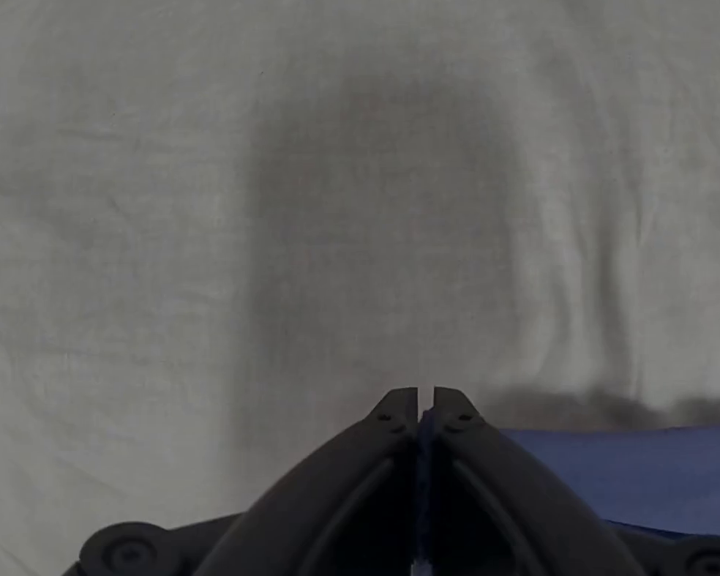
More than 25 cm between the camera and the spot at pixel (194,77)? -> no
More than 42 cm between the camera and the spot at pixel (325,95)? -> no
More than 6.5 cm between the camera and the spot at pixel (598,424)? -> yes
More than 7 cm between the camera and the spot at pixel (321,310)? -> yes
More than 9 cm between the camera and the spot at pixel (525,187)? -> yes
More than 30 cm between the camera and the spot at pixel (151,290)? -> no
